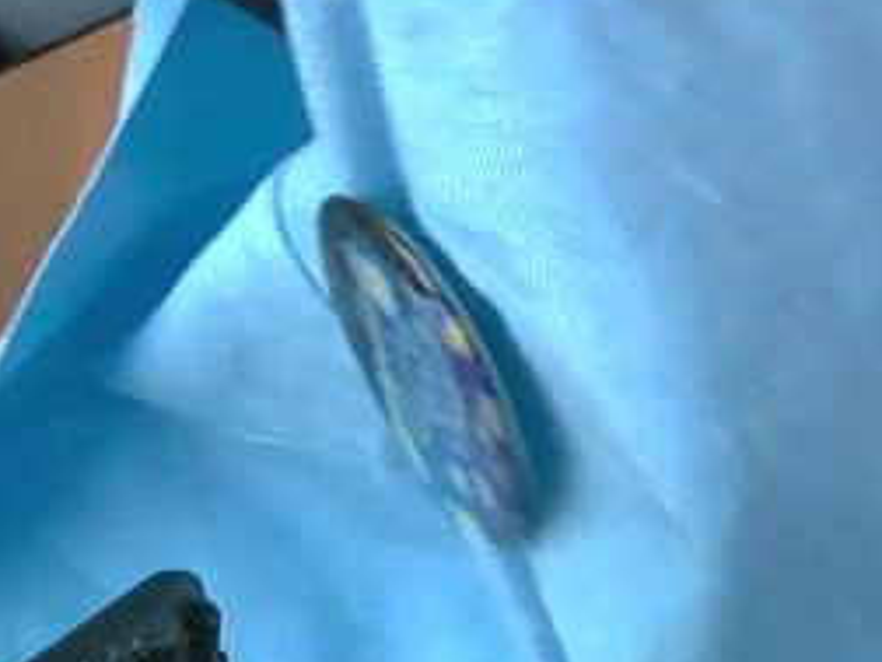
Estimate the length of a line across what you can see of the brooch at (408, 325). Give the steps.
True size ≈ 4.4 cm
Edge pixels: (344, 196), (518, 544)
Size in the image = √((518 - 344)² + (544 - 196)²) = 389 px
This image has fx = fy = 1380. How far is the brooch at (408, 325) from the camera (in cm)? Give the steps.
Distance from the camera = focal length × true size / size in the image = 1380 × 4.4 / 389 = 15.6 cm
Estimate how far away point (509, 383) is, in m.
0.146
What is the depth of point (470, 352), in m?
0.143
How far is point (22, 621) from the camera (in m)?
0.268
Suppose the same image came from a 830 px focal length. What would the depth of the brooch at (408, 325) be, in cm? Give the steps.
Distance from the camera = focal length × true size / size in the image = 830 × 4.4 / 389 = 9.4 cm
